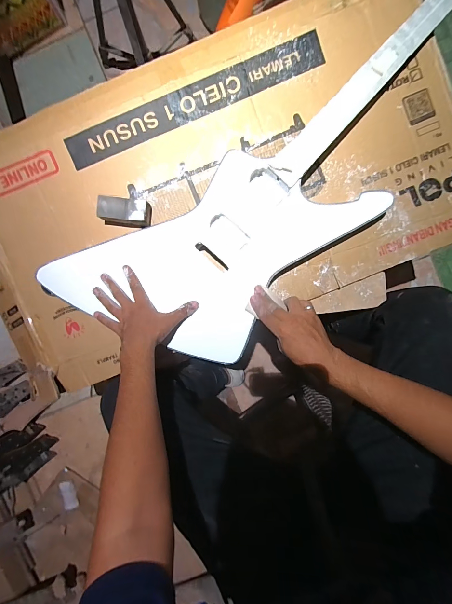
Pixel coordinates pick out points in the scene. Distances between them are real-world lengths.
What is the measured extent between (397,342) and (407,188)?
0.974 feet

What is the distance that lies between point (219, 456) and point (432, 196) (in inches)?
24.02

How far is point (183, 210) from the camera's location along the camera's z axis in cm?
54.4

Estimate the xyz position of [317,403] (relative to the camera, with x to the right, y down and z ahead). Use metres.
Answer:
(0.225, 0.252, 0.680)

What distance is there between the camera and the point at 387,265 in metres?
0.55

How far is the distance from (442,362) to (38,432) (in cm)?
116.4

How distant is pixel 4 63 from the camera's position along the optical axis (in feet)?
3.13

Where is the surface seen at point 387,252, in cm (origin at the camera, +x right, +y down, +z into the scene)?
(31.2, -9.6, 54.2)

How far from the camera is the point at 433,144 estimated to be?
53.7 centimetres

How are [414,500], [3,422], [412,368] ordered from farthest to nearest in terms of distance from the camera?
1. [3,422]
2. [412,368]
3. [414,500]

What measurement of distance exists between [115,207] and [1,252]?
25.7cm

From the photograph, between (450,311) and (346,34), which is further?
(346,34)

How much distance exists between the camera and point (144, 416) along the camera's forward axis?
0.33m

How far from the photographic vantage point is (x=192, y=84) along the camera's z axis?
0.52 meters

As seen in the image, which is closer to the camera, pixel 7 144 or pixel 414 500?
pixel 414 500

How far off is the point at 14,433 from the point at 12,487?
8.14 inches

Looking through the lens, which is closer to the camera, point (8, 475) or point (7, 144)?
point (7, 144)

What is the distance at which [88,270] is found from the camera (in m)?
0.50

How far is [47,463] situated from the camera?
0.95 metres

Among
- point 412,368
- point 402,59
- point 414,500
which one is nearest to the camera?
point 414,500

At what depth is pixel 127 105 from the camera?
52.7cm

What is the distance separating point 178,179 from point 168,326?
0.952 ft

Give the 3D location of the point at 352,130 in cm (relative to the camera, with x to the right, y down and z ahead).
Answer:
(24.0, -32.4, 53.7)
